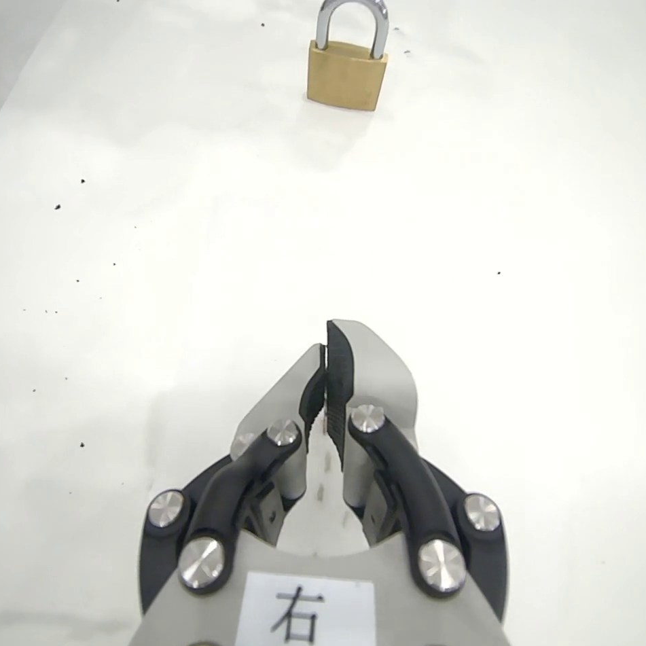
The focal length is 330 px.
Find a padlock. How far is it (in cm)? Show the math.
Location: (348, 73)
Endpoints: (308, 52), (387, 56)
Apparent size = √((387 − 308)² + (56 − 52)²) = 79 px
True size ≈ 4.5 cm
Depth = focal length × true size ÷ apparent size = 330 × 4.5 ÷ 79 = 18.8 cm
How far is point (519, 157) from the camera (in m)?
0.205
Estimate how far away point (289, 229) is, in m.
0.184
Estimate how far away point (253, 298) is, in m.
0.173
